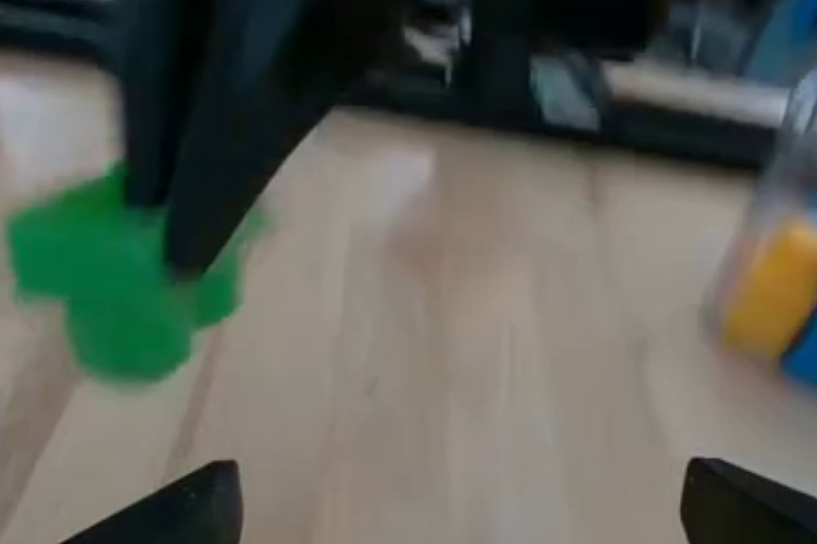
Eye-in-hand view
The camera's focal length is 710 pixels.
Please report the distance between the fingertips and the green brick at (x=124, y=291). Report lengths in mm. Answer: 78 mm.
